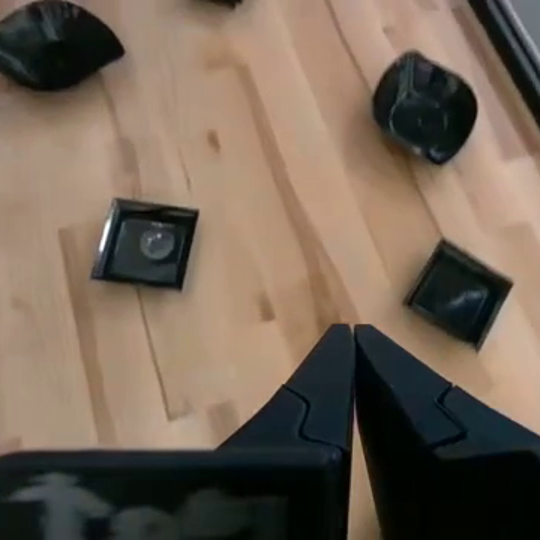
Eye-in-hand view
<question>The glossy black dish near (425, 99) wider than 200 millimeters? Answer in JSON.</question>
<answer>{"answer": false}</answer>
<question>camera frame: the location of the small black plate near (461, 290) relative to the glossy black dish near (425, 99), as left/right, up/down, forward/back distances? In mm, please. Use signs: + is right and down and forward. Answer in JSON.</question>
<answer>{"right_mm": 17, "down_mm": 153, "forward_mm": -39}</answer>
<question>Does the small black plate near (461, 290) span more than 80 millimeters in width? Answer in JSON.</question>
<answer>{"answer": false}</answer>
